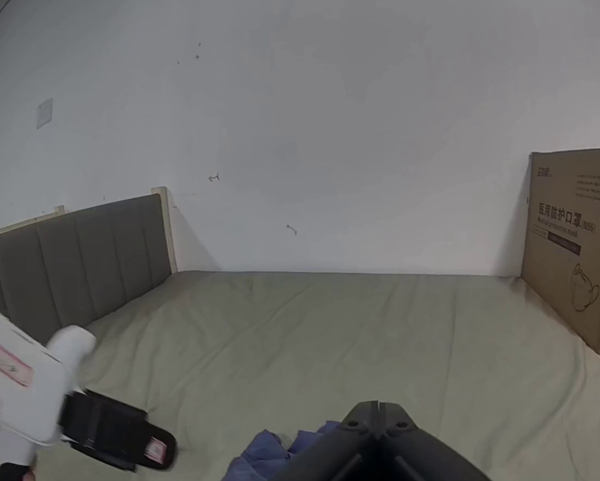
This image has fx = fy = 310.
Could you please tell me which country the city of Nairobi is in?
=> Nairobi is in Kenya.
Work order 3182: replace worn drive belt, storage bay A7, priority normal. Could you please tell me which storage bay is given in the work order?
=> Bay A7
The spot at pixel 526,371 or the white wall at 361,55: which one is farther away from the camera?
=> white wall at 361,55
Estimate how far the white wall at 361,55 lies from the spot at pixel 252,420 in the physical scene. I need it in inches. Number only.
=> 45.6
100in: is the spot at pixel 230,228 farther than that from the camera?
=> nope
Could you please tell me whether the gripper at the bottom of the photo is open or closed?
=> It looks closed.
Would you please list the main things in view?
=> Bed, headboard, wall, cardboard box, blue fabric, black gripper, white and black device
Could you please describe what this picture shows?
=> A bed with a greenish-grey sheet and a grey padded headboard stands against a pale wall, with a cardboard box on the right, a black gripper over some blue fabric at the bottom, and a white and black device at the lower left.
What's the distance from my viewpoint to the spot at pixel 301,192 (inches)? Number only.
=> 46.6
